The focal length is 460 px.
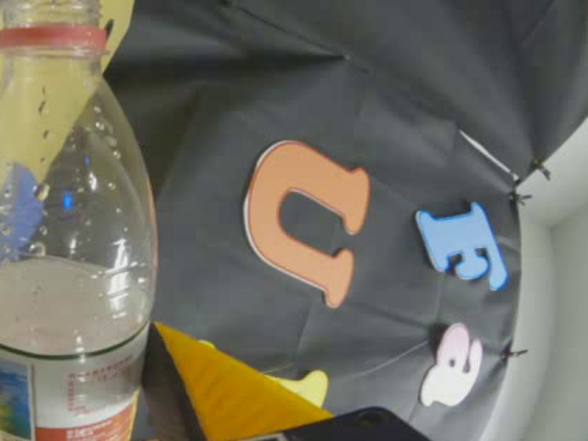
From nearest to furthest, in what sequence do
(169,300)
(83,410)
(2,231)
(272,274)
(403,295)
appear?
(2,231) < (83,410) < (169,300) < (272,274) < (403,295)

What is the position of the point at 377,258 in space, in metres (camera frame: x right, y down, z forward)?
(0.184, 0.094, 0.955)

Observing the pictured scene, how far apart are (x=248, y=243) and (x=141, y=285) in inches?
26.04

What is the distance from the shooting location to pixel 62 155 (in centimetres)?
9.1

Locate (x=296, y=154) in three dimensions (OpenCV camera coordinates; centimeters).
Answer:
(0.7, -14.5, 89.5)

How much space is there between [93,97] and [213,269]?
0.640 m

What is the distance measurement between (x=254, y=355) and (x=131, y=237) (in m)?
0.666

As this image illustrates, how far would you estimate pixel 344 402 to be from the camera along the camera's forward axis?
0.813 m

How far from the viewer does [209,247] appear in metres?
0.726

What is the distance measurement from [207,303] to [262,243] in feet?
0.516

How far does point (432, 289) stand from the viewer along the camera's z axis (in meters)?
1.048

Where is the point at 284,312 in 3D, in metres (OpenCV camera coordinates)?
(-0.006, 0.177, 0.780)

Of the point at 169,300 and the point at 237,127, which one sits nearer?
the point at 169,300

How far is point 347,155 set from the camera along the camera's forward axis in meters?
0.982

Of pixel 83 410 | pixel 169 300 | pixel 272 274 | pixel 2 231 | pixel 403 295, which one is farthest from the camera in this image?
pixel 403 295

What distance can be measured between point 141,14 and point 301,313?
2.419 feet

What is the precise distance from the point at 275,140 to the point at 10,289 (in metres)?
0.808

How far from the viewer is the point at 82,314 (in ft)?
0.322

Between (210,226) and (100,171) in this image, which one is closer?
(100,171)

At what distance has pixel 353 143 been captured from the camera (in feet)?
3.300

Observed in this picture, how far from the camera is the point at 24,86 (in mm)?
85

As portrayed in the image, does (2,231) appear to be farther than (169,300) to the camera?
No

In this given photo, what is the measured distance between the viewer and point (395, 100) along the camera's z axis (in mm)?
1162
